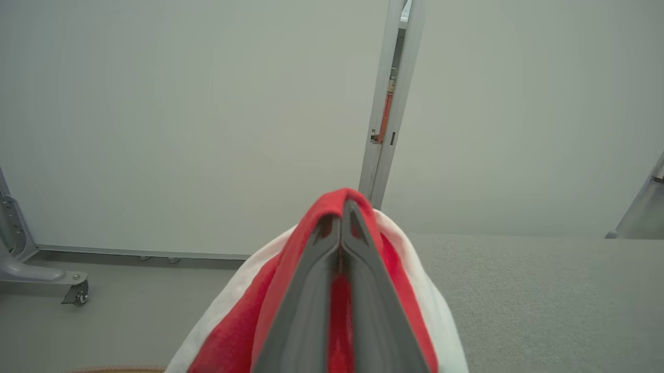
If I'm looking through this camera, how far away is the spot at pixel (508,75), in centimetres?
approx. 63.8 centimetres

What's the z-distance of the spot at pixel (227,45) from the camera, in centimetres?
approx. 55.2 centimetres

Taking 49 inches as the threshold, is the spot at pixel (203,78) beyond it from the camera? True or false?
false

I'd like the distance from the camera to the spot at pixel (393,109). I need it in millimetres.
approx. 657 millimetres

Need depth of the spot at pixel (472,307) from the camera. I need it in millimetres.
approx. 333 millimetres

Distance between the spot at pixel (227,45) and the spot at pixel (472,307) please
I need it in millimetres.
approx. 665 millimetres

